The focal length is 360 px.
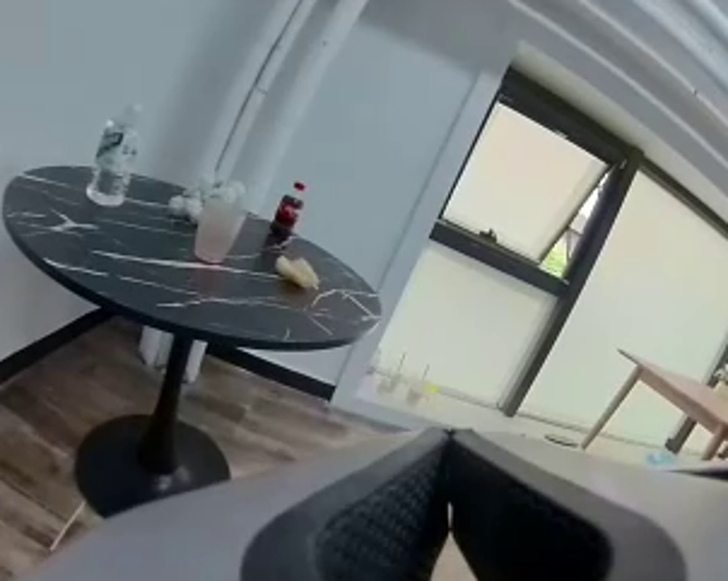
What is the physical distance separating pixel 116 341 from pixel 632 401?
9.722ft

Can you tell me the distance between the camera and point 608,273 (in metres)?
1.794

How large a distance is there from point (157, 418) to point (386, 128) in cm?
120.9

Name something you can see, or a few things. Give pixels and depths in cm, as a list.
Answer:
- cup (220, 222): 60.7 cm

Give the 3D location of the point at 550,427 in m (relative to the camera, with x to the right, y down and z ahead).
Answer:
(1.121, 0.882, 2.006)

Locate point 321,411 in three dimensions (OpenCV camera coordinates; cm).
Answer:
(-19.1, 52.6, 158.9)

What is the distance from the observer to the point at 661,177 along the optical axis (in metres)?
1.600

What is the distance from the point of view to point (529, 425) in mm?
1955

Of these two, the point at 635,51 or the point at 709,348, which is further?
the point at 709,348

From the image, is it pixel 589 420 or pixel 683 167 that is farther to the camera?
pixel 589 420

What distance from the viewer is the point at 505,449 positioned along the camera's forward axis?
0.310 feet

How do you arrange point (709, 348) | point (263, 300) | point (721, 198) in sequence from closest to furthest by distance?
point (263, 300), point (721, 198), point (709, 348)

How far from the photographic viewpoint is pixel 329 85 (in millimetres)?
1261

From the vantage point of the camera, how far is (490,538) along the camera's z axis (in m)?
0.087

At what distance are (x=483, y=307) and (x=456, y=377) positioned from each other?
0.431 meters

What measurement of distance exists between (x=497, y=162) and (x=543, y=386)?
134.9 centimetres

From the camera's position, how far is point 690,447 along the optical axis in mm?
2140

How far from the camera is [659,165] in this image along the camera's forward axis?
61.32 inches
